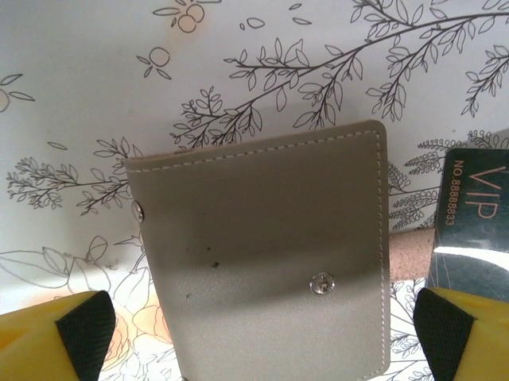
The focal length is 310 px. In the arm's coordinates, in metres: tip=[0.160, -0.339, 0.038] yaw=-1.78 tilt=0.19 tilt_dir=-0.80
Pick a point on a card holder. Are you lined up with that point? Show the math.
Card holder: at (262, 238)
Where the gripper would land: (259, 284)
Gap right in the picture ≈ 0.002 m
Gap up in the picture ≈ 0.017 m
Picture right, in the arm's axes = (cos(yaw), sin(yaw)) = (cos(-1.78), sin(-1.78)) = (-0.208, -0.978)
Picture up, in the arm's axes = (-sin(yaw), cos(yaw)) = (0.978, -0.208)
Move = gap right · picture right + gap up · picture up = 0.002 · (-0.208, -0.978) + 0.017 · (0.978, -0.208) = (0.016, -0.005) m
New position = tip + move = (0.160, -0.339) + (0.016, -0.005) = (0.176, -0.344) m
Distance to move = √(0.016² + (-0.005)²) = 0.017 m
Lined up (within 0.02 m)? 0.017 < 0.02, so yes
